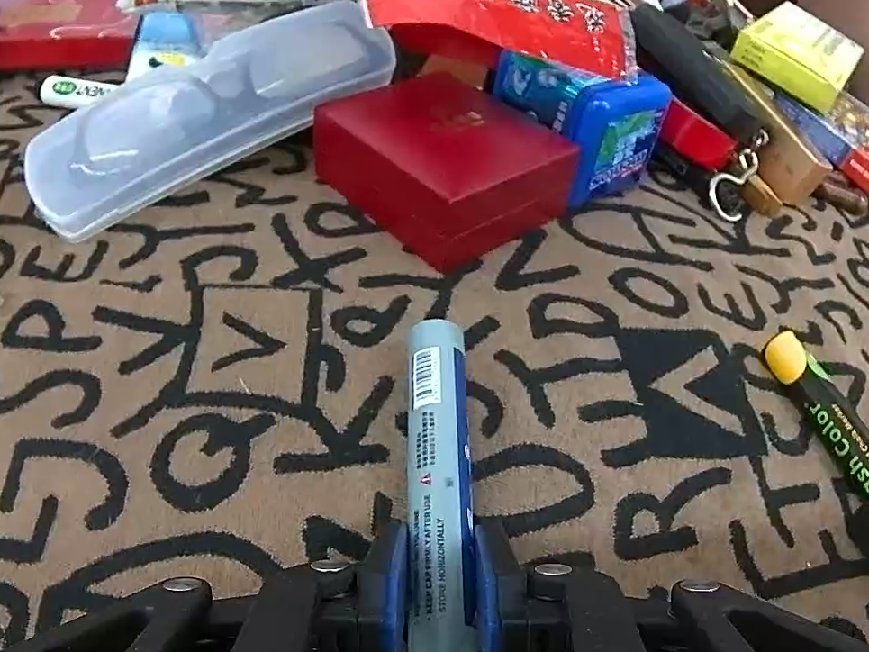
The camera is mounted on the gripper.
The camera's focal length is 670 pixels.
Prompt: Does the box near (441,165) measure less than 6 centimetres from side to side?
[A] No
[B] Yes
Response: [A]

